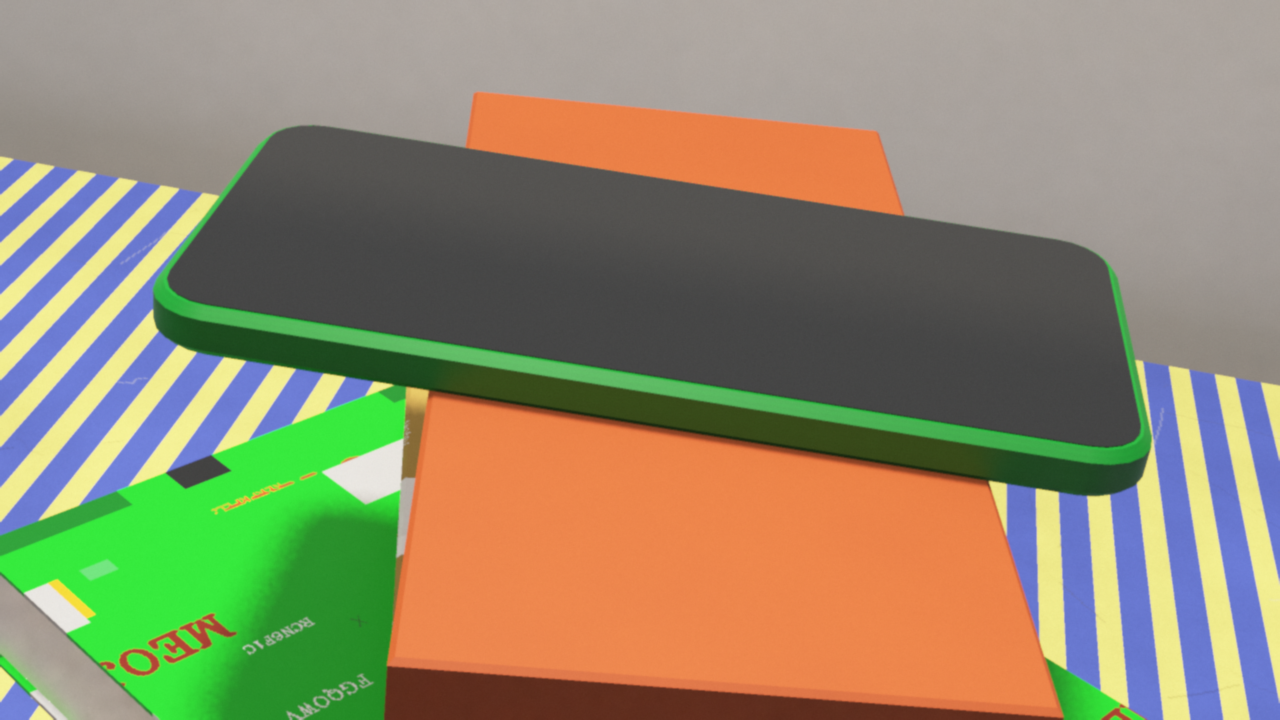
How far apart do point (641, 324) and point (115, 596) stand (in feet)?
0.414

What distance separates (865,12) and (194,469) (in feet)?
1.060

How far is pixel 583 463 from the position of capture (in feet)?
0.866

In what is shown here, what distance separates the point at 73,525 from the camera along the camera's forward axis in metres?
0.366

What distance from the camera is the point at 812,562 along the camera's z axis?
0.250m

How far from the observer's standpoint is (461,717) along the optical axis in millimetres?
228

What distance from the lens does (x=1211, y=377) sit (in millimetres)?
631

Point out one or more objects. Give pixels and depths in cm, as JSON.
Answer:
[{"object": "phone", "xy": [668, 308], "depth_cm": 28.9}]

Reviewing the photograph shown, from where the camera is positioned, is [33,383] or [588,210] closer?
[588,210]

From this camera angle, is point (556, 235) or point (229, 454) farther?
point (229, 454)

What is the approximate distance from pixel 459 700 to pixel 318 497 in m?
0.163

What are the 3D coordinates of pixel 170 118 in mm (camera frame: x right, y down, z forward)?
(-170, -88, 690)

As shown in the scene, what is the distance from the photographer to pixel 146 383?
55.4cm

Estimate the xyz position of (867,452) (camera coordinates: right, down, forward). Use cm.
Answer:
(3.2, 1.3, 27.0)

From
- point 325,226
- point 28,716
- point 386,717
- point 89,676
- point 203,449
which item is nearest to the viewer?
point 386,717

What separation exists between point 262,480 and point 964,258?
15.4 centimetres

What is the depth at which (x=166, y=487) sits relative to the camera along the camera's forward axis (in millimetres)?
380

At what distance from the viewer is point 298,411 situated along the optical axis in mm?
550
